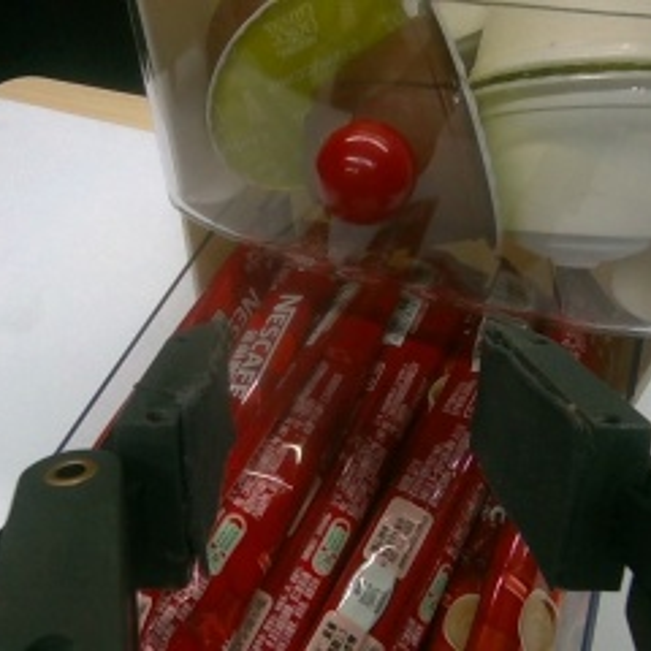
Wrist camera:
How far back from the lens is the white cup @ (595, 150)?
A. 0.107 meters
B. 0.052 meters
A
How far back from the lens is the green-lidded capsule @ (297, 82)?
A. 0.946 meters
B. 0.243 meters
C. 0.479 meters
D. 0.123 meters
D
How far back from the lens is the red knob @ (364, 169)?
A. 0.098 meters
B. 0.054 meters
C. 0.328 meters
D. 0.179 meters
A
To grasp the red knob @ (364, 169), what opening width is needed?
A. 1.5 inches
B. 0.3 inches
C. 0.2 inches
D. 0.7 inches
D
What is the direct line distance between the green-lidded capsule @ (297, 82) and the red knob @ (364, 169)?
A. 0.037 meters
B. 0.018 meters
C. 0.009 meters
A
